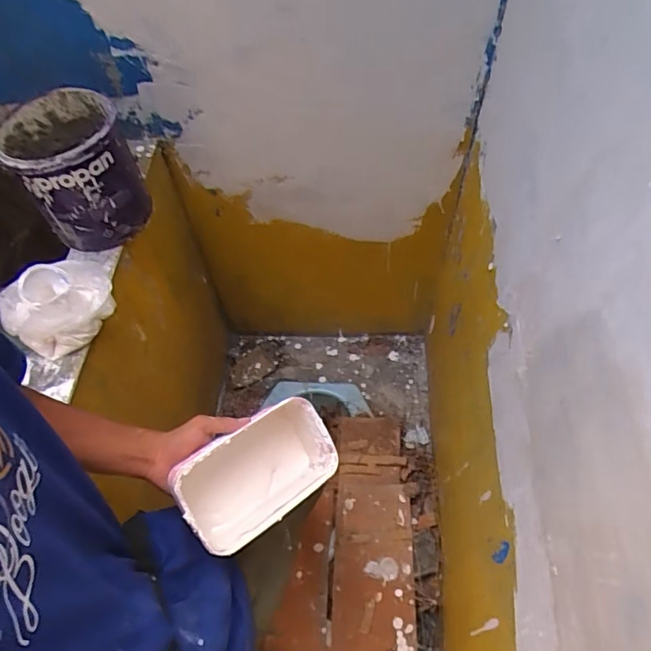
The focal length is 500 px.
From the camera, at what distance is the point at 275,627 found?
1181mm

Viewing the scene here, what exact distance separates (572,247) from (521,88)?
41.7 cm

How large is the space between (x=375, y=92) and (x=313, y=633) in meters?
1.218

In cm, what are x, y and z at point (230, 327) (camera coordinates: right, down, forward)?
(-29.2, 0.9, 152.5)

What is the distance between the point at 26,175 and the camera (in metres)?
0.715

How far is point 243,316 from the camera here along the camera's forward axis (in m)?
1.504

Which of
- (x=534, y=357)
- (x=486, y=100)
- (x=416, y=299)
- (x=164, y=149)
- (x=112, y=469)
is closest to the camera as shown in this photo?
(x=112, y=469)

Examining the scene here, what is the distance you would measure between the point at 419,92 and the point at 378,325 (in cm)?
72.3

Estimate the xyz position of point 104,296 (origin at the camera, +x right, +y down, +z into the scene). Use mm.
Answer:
(-338, -43, 754)

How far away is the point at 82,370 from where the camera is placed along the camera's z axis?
73.7 centimetres

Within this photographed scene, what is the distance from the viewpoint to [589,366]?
1.598 feet

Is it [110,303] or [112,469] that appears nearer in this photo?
[112,469]

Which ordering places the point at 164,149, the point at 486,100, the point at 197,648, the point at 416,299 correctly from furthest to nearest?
1. the point at 416,299
2. the point at 164,149
3. the point at 486,100
4. the point at 197,648

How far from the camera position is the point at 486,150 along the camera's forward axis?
913 millimetres

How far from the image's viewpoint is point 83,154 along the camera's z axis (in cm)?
71.2

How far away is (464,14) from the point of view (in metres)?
0.871

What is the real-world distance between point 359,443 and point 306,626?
0.462 meters

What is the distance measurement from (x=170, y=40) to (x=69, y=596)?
0.865 meters

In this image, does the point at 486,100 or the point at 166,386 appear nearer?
the point at 486,100

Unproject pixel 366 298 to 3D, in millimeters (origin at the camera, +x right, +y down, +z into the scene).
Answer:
(120, -78, 1463)

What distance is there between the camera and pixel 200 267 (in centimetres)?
124.0

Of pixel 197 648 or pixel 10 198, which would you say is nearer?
pixel 197 648

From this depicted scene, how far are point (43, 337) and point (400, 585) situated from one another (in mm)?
944
